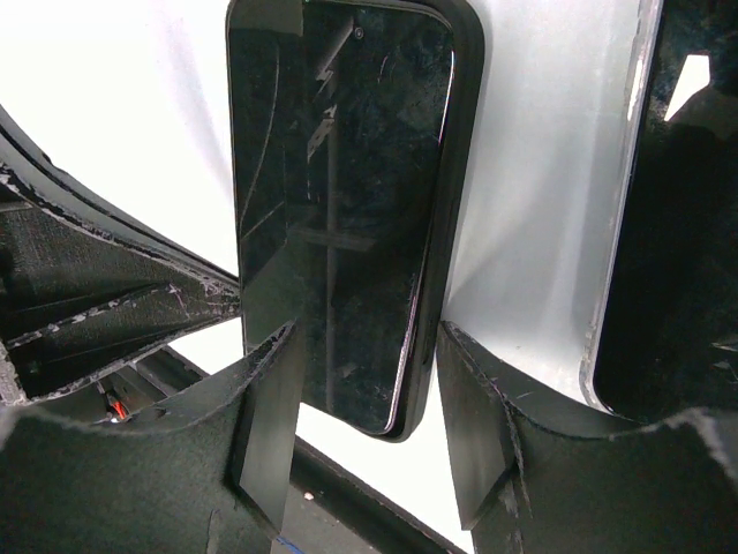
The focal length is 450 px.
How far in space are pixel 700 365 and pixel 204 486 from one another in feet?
0.340

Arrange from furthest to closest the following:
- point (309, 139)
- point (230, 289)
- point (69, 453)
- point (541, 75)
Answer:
point (230, 289), point (309, 139), point (541, 75), point (69, 453)

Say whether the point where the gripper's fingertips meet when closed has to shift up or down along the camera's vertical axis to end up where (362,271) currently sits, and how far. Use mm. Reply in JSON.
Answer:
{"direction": "up", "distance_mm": 19}

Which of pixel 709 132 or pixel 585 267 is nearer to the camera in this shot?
pixel 709 132

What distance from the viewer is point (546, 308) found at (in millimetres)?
127

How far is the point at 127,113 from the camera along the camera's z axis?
0.721 feet

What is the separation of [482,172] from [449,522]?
148 mm

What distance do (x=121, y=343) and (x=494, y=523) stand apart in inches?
5.50

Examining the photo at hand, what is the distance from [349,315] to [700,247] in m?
0.100

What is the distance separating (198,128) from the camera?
0.190m

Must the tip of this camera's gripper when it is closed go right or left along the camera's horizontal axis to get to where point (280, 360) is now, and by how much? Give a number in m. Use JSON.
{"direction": "left", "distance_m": 0.021}

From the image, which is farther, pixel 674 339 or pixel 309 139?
pixel 309 139

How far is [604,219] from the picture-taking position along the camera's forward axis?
0.358 ft

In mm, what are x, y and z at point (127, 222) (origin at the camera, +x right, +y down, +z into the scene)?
(-84, -20, 153)

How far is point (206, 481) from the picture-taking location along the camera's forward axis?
62mm

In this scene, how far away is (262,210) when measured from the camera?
0.520 feet

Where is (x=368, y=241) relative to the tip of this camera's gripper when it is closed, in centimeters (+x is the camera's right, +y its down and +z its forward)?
(-0.1, -2.9, -1.0)

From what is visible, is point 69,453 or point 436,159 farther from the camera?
point 436,159

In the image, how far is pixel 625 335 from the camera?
0.351 ft

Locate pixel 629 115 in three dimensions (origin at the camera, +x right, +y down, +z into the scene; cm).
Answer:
(5.6, -3.6, 9.8)

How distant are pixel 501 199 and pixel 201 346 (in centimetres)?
20.8

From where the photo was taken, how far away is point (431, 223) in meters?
0.127

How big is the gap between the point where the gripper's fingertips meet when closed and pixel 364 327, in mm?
4

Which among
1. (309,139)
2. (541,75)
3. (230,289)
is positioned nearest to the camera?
(541,75)

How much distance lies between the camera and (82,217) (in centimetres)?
12.9

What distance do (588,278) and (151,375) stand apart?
0.311 metres

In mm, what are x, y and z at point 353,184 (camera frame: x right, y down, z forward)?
(-6, -28, 134)
